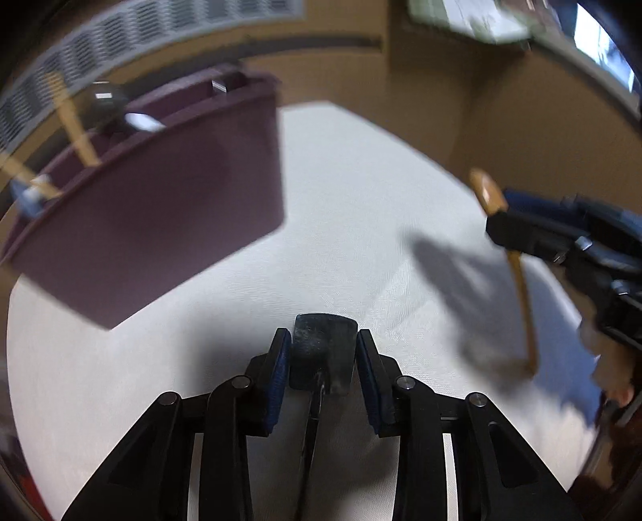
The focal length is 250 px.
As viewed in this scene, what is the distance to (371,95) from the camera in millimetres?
348

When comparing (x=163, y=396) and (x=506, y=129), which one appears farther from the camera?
(x=506, y=129)

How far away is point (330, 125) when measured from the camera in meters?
0.269

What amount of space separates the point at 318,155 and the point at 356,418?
0.762ft

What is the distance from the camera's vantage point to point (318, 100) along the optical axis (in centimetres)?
30.9

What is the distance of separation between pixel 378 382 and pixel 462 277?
0.126 metres

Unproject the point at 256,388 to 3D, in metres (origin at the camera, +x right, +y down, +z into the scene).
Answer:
(-0.023, 0.041, 0.077)

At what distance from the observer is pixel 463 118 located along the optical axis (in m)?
0.550

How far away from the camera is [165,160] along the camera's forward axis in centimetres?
8.7

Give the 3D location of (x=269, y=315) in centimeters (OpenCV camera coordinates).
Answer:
(-3.2, 2.7, 14.9)

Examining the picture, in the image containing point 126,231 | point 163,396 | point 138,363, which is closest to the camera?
point 163,396

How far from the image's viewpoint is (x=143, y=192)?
91mm

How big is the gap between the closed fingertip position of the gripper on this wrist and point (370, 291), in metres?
0.048

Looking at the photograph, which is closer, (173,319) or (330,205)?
(173,319)

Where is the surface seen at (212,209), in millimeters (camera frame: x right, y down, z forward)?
(-63, -36, 129)

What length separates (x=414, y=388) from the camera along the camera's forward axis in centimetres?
7.4

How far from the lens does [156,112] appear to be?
11.3 centimetres

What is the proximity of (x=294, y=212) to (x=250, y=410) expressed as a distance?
0.505 ft

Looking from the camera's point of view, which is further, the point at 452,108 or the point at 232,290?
the point at 452,108

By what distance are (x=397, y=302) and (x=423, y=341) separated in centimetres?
3.1

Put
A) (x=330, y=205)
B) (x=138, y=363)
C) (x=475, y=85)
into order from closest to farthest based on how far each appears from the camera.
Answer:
(x=138, y=363), (x=330, y=205), (x=475, y=85)

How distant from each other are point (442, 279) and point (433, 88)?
0.505 meters

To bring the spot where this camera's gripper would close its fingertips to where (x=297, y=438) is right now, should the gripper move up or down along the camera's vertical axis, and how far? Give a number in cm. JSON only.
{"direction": "down", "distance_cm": 5.6}

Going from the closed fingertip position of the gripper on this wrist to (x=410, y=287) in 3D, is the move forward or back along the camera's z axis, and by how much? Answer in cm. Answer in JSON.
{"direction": "forward", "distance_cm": 3.0}

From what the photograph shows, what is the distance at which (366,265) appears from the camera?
0.554ft

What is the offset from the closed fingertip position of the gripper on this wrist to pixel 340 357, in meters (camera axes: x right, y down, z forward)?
(0.009, 0.007, -0.017)

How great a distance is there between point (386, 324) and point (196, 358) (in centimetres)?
12.0
